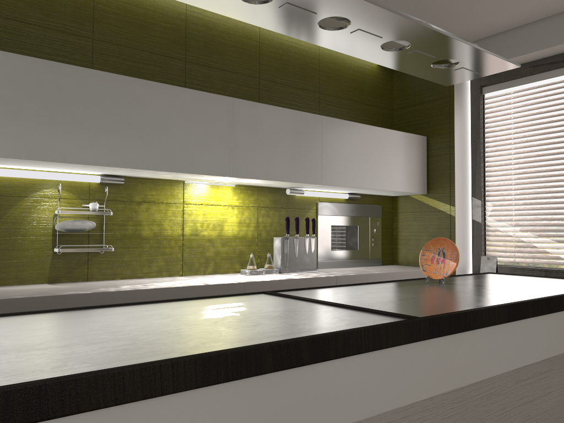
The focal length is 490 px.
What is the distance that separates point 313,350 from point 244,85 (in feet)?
7.82

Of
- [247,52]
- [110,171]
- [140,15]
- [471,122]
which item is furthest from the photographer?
[471,122]

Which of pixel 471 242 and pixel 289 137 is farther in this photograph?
pixel 471 242

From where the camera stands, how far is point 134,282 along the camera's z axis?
7.95 ft

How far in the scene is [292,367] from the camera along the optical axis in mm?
933

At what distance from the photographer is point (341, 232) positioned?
11.6 ft

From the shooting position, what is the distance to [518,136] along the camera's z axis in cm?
334

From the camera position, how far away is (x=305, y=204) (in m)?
3.35

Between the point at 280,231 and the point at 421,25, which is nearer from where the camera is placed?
the point at 421,25

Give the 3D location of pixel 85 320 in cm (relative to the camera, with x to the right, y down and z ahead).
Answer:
(-46, 26, 115)

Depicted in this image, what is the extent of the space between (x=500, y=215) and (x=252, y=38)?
6.81ft

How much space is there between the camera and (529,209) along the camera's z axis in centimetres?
325

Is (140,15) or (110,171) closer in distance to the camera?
(110,171)

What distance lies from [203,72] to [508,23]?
1942 millimetres

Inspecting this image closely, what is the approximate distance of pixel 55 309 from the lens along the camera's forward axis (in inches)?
50.4

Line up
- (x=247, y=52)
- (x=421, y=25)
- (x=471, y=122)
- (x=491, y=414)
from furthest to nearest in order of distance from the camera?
1. (x=471, y=122)
2. (x=247, y=52)
3. (x=491, y=414)
4. (x=421, y=25)

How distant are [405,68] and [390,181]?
1551mm

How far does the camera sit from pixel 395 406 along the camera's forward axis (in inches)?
44.1

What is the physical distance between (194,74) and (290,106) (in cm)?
73

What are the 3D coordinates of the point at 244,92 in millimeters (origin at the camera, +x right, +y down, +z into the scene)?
(-237, -747, 3074)

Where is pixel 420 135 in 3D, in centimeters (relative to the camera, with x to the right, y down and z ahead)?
(106, -58, 373)

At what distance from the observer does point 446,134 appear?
11.6ft

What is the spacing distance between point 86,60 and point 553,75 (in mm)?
2817
